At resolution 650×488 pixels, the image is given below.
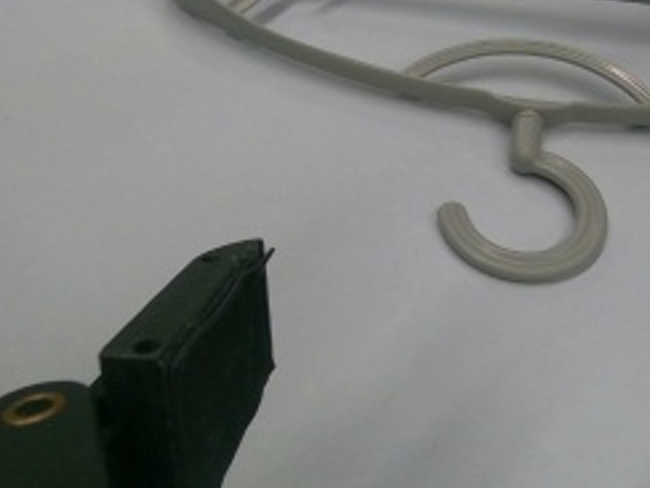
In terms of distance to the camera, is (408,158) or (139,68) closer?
(408,158)

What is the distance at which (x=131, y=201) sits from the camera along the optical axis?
235 mm

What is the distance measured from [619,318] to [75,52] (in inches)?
11.03

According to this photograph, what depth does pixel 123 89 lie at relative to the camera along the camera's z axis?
0.931 ft

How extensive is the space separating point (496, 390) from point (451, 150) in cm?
11.0

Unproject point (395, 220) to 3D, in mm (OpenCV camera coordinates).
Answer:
(27, -9, 219)

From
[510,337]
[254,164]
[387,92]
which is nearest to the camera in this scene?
[510,337]

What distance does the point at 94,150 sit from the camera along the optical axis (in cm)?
25.6

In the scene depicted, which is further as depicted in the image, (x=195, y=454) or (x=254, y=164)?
(x=254, y=164)

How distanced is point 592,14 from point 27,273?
0.993 ft

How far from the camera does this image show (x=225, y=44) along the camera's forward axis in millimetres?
305

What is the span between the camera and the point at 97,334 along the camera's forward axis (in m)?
0.196

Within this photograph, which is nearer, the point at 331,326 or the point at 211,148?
the point at 331,326

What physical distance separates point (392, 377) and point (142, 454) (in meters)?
0.114

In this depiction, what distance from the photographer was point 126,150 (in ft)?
0.835

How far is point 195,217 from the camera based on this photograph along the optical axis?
227 mm

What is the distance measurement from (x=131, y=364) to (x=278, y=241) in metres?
0.147

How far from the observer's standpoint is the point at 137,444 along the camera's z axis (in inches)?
2.84

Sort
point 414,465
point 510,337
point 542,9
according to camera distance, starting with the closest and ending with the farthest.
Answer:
point 414,465
point 510,337
point 542,9

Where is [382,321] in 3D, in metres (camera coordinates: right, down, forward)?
(0.019, 0.025, 0.190)

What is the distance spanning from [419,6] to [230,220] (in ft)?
0.589

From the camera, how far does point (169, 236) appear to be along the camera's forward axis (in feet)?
0.727

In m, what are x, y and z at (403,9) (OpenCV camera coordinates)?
(0.044, -0.131, 0.319)
